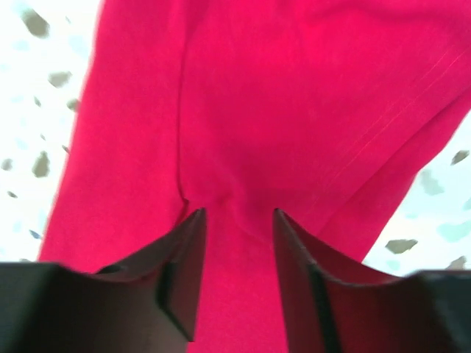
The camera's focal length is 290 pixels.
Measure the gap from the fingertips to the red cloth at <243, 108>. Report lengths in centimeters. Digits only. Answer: 7.3
